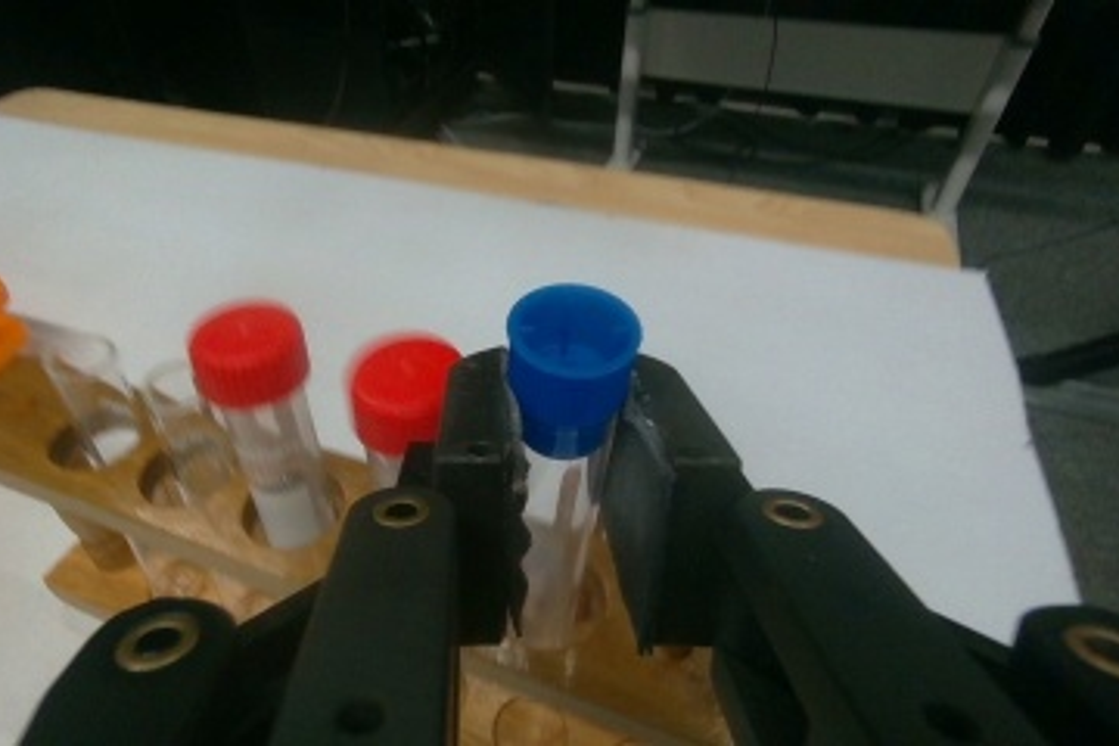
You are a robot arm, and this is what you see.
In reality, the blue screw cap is 15 mm wide.
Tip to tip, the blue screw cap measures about 22 mm.
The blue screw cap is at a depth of 80 mm.
